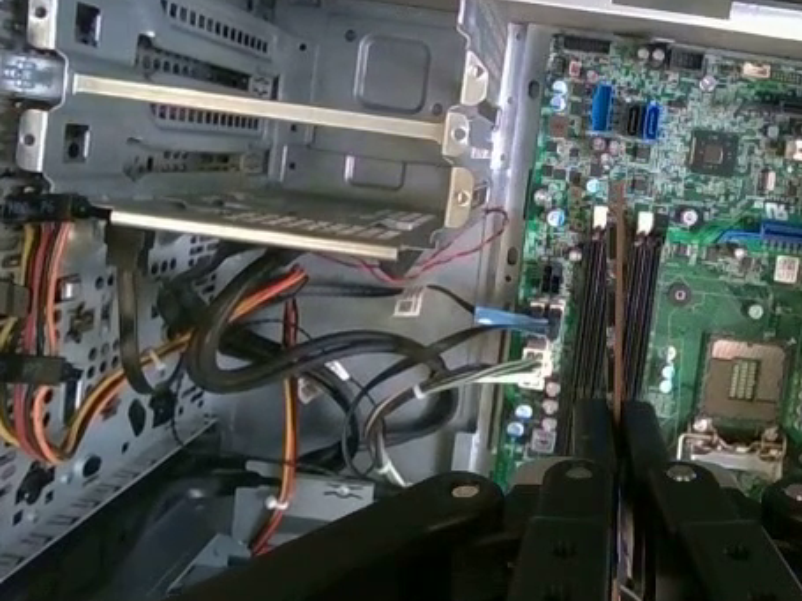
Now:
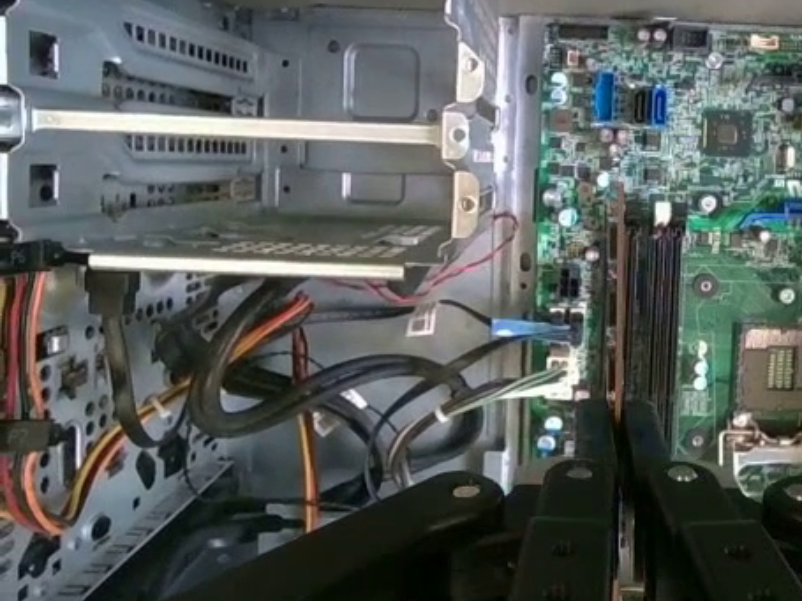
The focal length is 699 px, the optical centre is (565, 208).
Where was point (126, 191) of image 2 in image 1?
[145, 154]
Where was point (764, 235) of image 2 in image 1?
[739, 252]
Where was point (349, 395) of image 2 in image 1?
[334, 366]
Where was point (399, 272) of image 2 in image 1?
[393, 253]
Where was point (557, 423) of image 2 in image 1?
[528, 412]
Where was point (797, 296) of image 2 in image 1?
[765, 313]
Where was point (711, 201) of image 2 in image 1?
[692, 215]
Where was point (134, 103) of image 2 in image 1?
[162, 74]
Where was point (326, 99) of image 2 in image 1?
[338, 84]
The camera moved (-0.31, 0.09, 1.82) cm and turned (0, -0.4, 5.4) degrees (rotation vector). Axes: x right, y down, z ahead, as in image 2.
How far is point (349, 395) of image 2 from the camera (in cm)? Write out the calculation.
Match in image 1: (334, 366)
Lens distortion: small
With the camera's turn undone = (334, 366) rotated by (0, 0.4, -5.4) degrees = (355, 386)
Parallax in y = 386 − 395 = -9 px, too small to triangulate
Depth ≈ 32.0 cm
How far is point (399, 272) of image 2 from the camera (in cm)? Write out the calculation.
Match in image 1: (393, 253)
Lens distortion: small
With the camera's turn undone = (393, 253) rotated by (0, 0.4, -5.4) degrees = (403, 269)
Parallax in x = 403 − 399 = 4 px, too small to triangulate
Depth ≈ 19.2 cm
